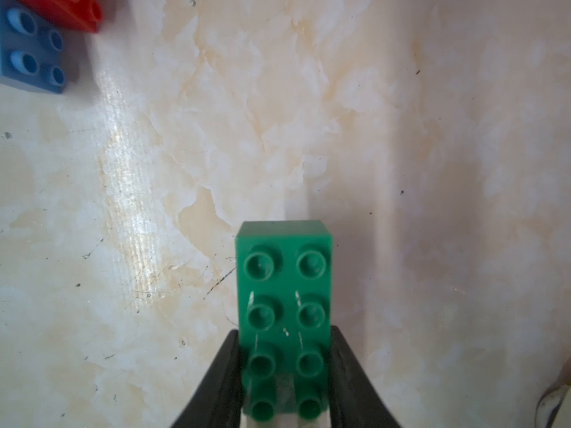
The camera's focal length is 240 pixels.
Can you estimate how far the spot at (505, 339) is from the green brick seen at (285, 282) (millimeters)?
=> It's about 233 mm.
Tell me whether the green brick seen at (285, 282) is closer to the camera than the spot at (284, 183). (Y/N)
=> Y
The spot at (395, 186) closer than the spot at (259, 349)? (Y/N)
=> N
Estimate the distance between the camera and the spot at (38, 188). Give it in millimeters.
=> Close to 139 mm.
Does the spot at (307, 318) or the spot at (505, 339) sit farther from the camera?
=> The spot at (505, 339) is the more distant one.
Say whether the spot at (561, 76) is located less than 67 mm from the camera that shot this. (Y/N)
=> N
